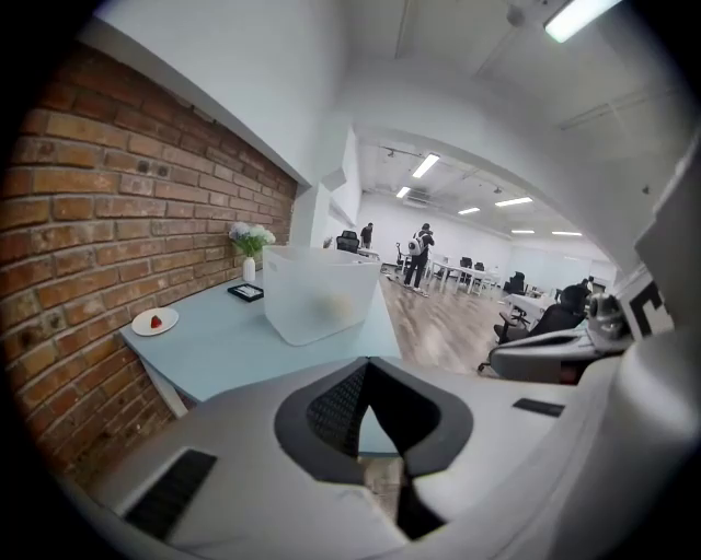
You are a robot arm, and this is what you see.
<question>Is point 389,295 nearer the camera than the basket located at 319,292, or is it the reverse? (Use "absent" if it's out of view.)</question>
<answer>the basket located at 319,292</answer>
